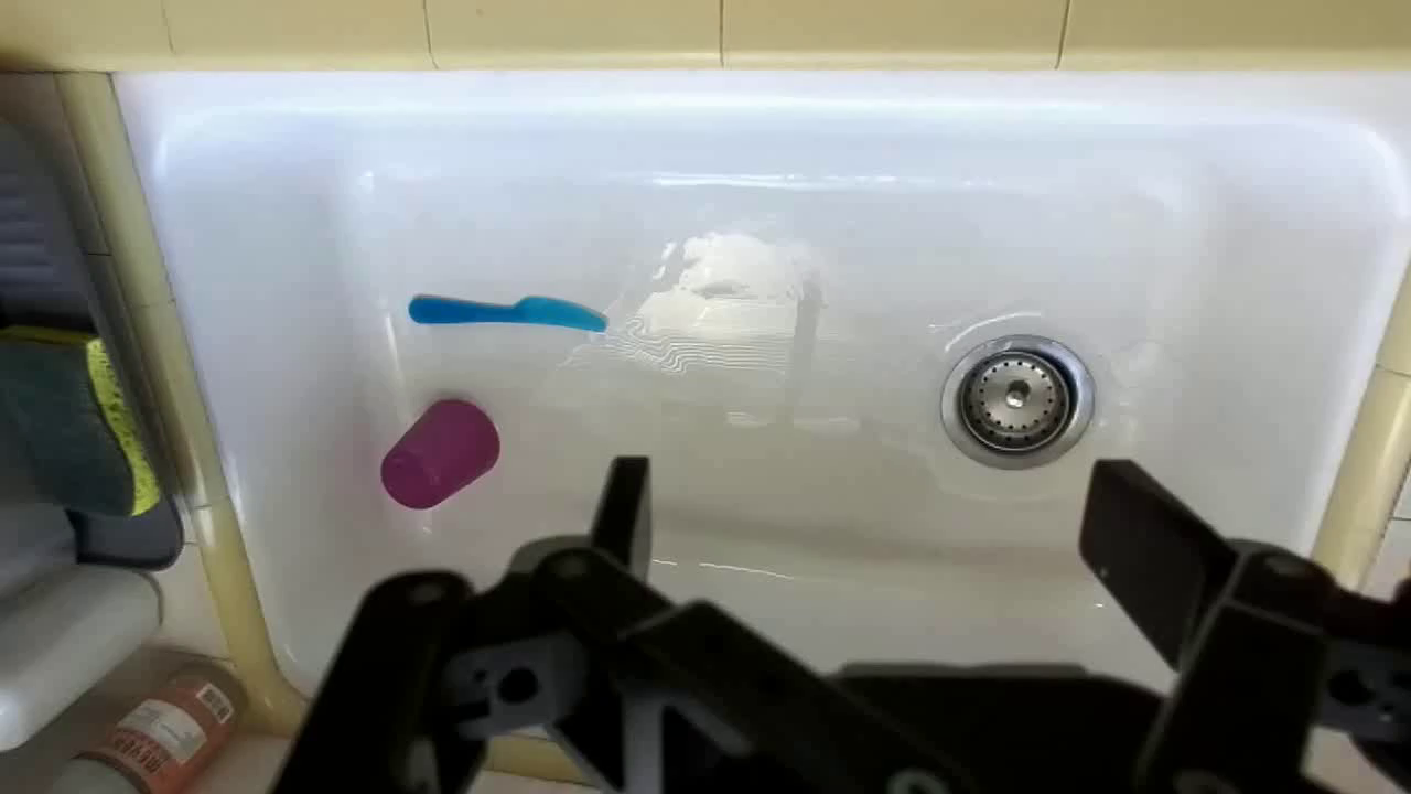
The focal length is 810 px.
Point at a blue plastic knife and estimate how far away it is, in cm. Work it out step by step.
Position in the image: (501, 312)
Endpoints: (408, 306), (605, 316)
Apparent size = √((605 − 408)² + (316 − 306)²) = 197 px
Actual size ≈ 17.0 cm
Depth = focal length × actual size ÷ apparent size = 810 × 17.0 ÷ 197 = 69.9 cm
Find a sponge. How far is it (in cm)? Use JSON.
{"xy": [83, 430], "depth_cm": 50.1}
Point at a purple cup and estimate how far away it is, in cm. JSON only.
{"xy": [441, 454], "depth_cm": 65.0}
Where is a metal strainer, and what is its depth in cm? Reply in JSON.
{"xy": [1016, 399], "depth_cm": 61.8}
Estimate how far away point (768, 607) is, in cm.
73.3
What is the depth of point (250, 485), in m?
0.612
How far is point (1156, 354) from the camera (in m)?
0.575
